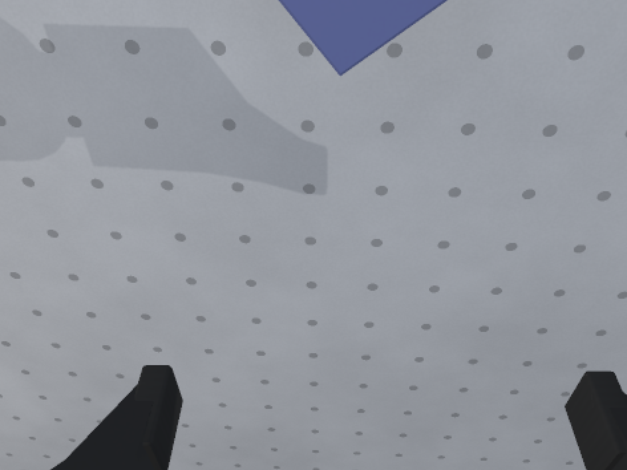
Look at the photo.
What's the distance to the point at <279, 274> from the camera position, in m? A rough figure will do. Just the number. 0.19
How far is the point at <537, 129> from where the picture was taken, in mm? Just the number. 143
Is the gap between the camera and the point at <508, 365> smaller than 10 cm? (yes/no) no
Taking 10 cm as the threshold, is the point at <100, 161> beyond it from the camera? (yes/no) yes
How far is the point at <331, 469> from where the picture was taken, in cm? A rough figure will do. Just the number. 29
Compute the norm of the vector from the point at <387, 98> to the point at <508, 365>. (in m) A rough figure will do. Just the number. 0.13
